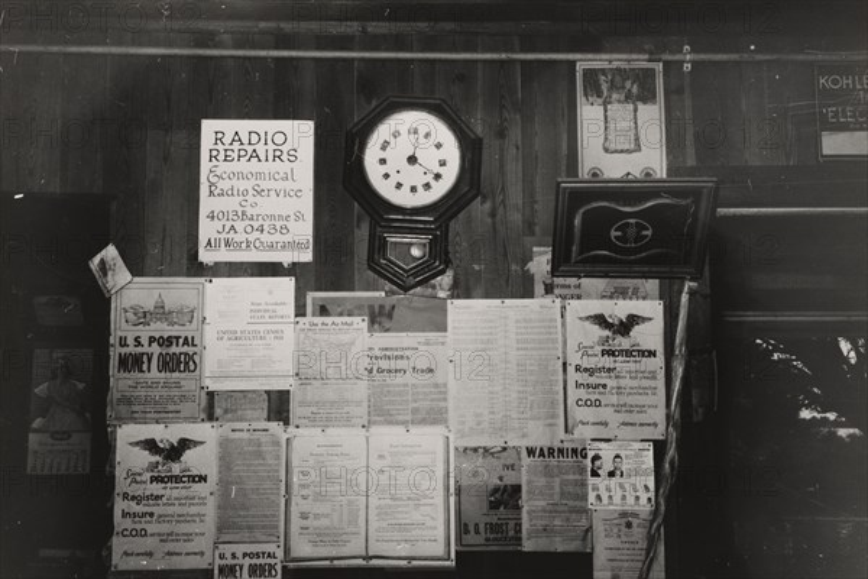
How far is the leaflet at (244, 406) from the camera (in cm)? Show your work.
Opposite edges: (213, 406), (268, 406)
Actual size ≈ 24.3 cm
Size in pixels = 268 − 213 = 55 px
Focal length ≈ 750 px
Distance = focal length × actual size / size in pixels = 750 × 24.3 / 55 = 331.4 cm
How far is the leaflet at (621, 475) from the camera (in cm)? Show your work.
Opposite edges: (587, 475), (655, 475)
Actual size ≈ 29.2 cm
Size in pixels = 655 − 587 = 68 px
Distance = focal length × actual size / size in pixels = 750 × 29.2 / 68 = 322.1 cm
